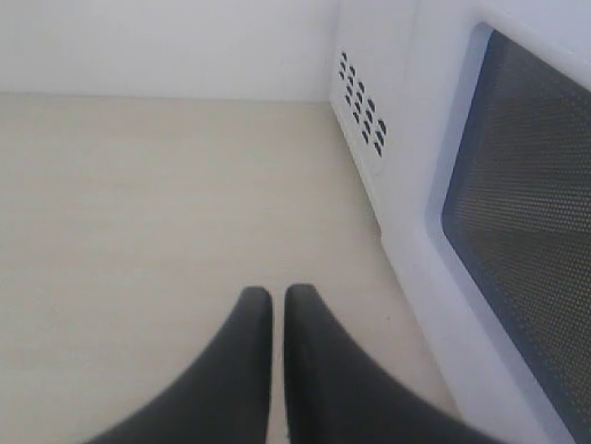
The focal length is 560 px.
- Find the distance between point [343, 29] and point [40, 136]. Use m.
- Roughly 0.303 m.
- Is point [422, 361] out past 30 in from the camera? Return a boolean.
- False
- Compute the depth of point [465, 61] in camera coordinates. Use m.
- 0.306 m.
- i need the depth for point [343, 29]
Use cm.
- Roughly 54.9 cm from the viewpoint.
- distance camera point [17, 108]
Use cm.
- Approximately 55.5 cm.
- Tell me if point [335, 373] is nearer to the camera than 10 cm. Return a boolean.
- True
